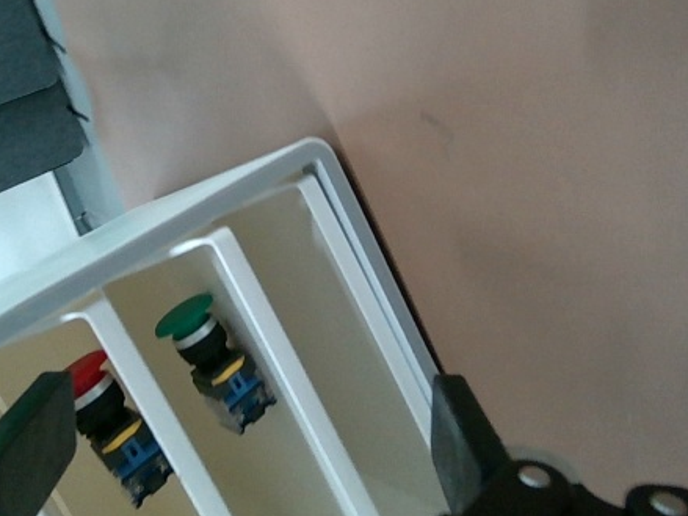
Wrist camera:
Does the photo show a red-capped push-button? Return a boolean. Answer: true
